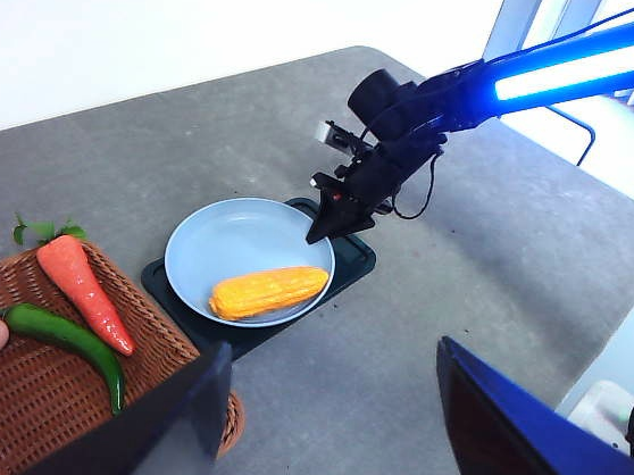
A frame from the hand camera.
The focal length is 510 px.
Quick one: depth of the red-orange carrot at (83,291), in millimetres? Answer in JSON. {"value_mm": 516}
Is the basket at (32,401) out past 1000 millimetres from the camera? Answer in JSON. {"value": false}
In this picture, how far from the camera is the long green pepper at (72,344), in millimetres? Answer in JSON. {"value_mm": 499}
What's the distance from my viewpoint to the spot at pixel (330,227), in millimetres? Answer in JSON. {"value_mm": 640}
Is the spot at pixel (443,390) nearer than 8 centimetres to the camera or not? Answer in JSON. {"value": false}
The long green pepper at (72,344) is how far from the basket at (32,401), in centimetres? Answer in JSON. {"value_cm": 5.7}
